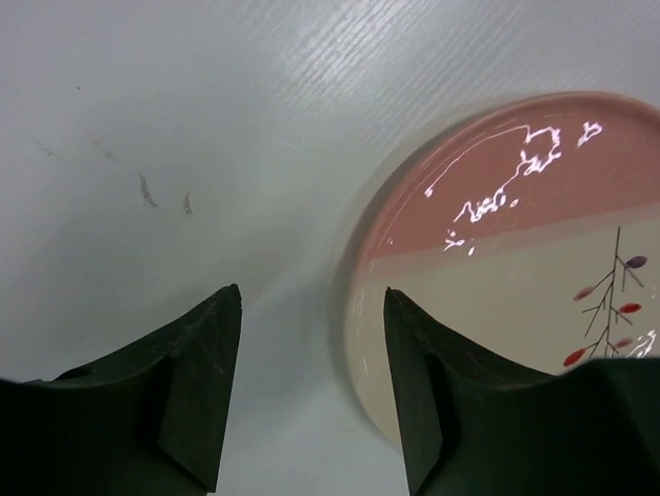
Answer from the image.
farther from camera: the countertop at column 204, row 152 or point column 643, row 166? point column 643, row 166
